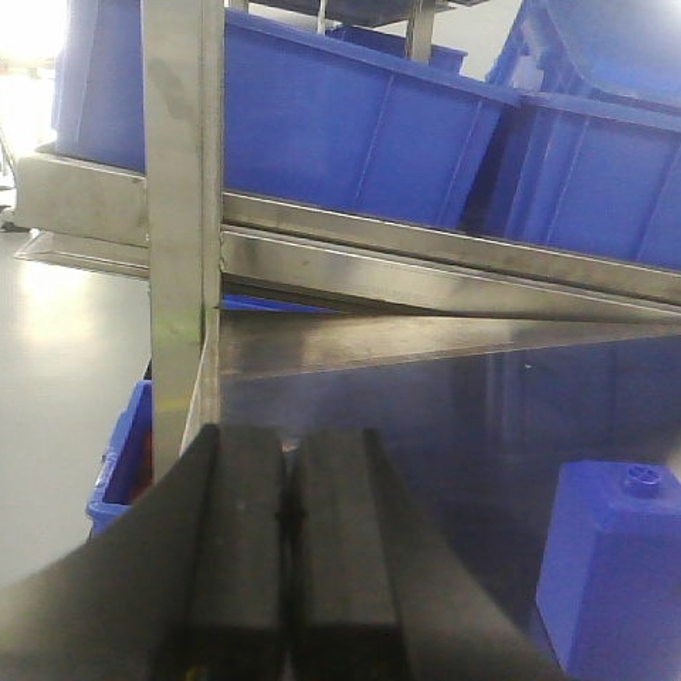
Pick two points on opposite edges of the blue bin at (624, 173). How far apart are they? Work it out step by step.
Real span ≈ 14.6 cm
Opposite edges: (609, 256), (637, 110)
Span in the image = √((637 - 609)² + (256 - 110)²) = 149 px
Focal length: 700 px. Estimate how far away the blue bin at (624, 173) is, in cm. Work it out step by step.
Distance = focal length · real span / span in the image = 700 · 14.6 / 149 = 68.6 cm
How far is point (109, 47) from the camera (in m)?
0.643
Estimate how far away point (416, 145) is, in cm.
73.5
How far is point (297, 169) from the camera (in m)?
0.725
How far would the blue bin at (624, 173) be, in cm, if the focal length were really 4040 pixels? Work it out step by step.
Distance = focal length · real span / span in the image = 4040 · 14.6 / 149 = 395.9 cm
